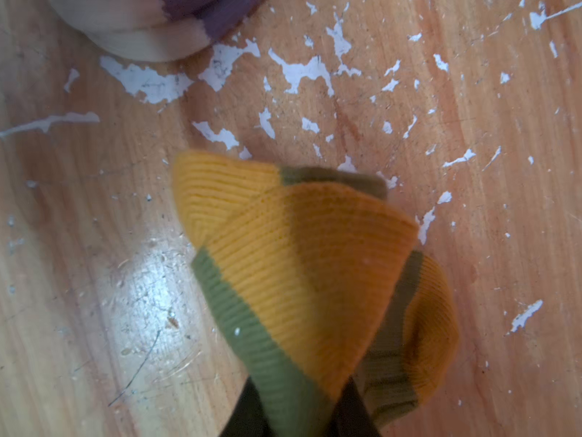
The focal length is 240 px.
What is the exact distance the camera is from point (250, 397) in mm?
59

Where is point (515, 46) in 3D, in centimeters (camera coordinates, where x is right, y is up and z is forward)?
(13.9, 9.9, 14.3)

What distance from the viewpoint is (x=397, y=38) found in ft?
0.43

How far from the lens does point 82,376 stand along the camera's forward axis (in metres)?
0.11

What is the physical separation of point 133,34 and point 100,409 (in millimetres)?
153

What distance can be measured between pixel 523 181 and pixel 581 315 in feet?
0.31

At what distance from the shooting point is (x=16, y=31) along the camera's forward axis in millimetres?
104

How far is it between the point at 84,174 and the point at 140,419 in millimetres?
107

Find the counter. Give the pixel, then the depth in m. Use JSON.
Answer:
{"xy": [71, 302], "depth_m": 0.111}

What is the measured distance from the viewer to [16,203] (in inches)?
4.17

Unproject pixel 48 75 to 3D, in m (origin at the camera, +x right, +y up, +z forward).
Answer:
(-0.104, 0.057, 0.106)

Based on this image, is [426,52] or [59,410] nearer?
[59,410]

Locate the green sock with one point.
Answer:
(298, 265)

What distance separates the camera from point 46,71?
0.347 ft

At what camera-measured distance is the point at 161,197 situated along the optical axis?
0.376 feet

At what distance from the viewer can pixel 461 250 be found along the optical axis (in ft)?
0.46

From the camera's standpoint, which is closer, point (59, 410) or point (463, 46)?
point (59, 410)
